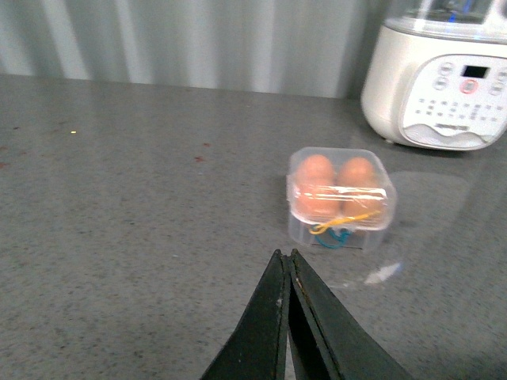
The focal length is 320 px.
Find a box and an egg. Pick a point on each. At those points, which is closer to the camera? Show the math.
Box: pixel (341, 189), depth ≈ 29.0 cm
Egg: pixel (315, 166), depth ≈ 32.7 cm
Compare the depths: 29.0 < 32.7
Closer: box
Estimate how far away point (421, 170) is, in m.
0.454
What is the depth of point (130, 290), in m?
0.258
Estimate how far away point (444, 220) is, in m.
0.359
